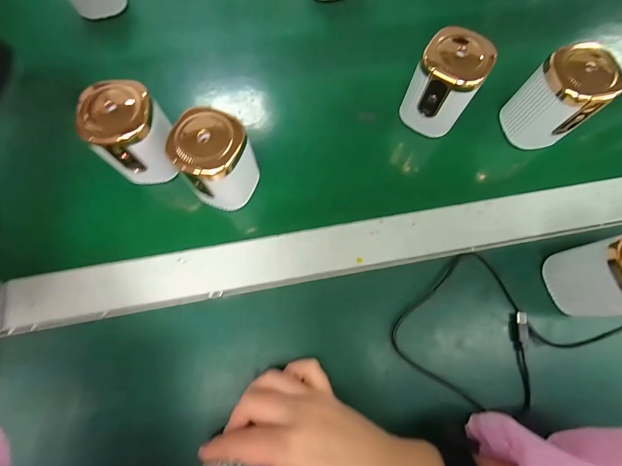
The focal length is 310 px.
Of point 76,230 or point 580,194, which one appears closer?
point 580,194

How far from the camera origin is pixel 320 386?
0.765 ft

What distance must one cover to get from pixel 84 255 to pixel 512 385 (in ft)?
1.632

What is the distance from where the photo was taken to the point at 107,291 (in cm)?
27.0

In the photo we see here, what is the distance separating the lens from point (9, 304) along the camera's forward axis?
0.852 feet

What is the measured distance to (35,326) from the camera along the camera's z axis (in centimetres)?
26.2

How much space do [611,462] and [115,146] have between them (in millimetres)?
386

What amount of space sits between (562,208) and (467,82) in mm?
144

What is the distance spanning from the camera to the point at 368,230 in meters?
0.281

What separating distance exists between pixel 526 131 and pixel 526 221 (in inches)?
3.37

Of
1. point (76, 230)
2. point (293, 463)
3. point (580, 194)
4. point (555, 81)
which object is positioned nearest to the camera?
point (293, 463)

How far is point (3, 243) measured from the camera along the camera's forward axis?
338mm

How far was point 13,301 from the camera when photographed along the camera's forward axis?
0.260 meters

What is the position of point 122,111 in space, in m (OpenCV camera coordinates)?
(-0.141, -0.091, 0.236)

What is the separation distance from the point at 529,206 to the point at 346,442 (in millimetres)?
249

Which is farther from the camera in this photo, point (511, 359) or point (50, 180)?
point (50, 180)

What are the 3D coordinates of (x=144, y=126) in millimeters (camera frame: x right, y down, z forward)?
(-126, -81, 239)

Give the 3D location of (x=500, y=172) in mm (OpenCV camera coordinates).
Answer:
(218, -70, 363)

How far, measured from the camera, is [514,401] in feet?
0.810

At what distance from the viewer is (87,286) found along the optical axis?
0.887 ft

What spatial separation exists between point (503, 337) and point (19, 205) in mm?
501

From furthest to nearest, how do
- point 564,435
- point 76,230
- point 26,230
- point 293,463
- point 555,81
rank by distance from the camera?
point 76,230 > point 26,230 > point 555,81 > point 564,435 > point 293,463

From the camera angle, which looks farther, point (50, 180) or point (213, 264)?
point (50, 180)
